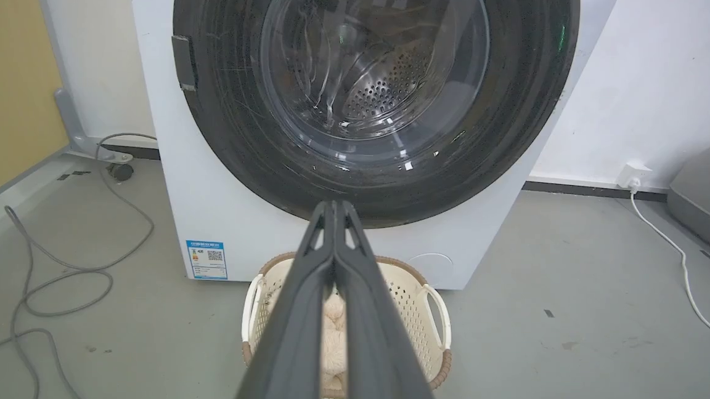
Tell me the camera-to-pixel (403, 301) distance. Maybe 23.0 inches.
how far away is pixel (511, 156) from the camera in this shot About 18.2 inches.
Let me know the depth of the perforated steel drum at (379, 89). Estimated at 19.2 inches.
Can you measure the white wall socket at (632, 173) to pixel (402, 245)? 46.5 inches
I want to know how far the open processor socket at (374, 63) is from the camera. I don't see any open processor socket in this image.
